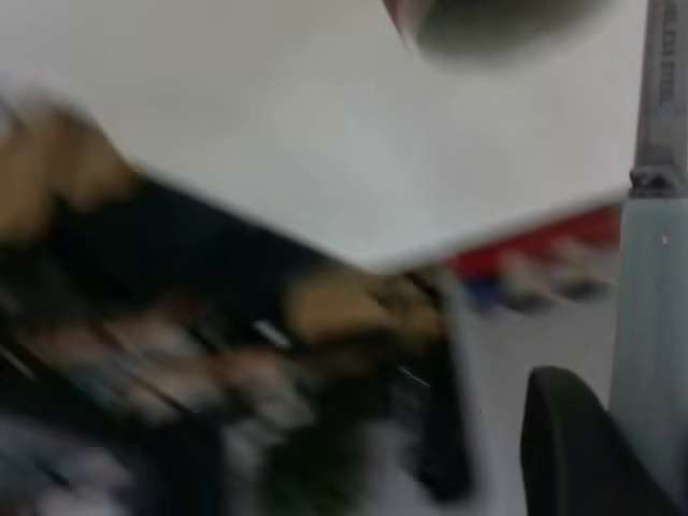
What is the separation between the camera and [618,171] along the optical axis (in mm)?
612

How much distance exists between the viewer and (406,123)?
1.560 ft

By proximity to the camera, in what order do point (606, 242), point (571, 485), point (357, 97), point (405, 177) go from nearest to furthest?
point (571, 485) < point (357, 97) < point (405, 177) < point (606, 242)

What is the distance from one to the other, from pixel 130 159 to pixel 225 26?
0.467ft

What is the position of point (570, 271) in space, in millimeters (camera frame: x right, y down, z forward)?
(516, 13, 1559)

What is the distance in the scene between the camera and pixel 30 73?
35.6 cm

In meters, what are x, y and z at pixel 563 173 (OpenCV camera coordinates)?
(0.192, -0.083, 0.596)

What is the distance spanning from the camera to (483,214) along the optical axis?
651mm

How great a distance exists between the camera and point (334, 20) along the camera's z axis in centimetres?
36.4

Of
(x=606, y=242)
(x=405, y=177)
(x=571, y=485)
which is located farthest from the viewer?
(x=606, y=242)

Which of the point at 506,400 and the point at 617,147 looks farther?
the point at 506,400

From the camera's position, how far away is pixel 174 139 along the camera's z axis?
1.451 feet

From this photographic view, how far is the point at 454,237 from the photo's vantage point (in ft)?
2.272

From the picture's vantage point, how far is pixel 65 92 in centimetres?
37.9

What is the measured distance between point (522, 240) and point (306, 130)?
1180 mm

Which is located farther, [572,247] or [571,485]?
[572,247]

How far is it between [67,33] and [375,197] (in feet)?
0.976

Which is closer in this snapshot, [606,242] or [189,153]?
[189,153]

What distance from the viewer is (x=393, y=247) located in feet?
2.279

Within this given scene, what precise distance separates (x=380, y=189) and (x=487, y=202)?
12.2cm

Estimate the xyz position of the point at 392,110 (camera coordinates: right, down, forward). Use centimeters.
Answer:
(2.9, -10.8, 45.6)

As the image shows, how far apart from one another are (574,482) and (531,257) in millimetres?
1521

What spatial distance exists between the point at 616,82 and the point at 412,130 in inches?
5.87
